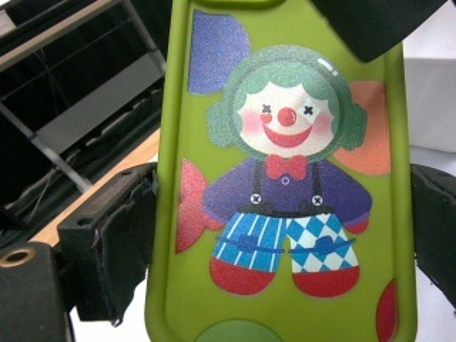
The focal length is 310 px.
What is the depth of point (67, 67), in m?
1.728
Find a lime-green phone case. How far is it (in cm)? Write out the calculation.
Location: (282, 264)
Edge pixels: (158, 171), (408, 171)
Apparent size = 408 − 158 = 250 px
Actual size ≈ 6.7 cm
Distance from the camera = focal length × actual size ÷ apparent size = 310 × 6.7 ÷ 250 = 8.3 cm
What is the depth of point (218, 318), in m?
0.076
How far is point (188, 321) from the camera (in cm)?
7.7
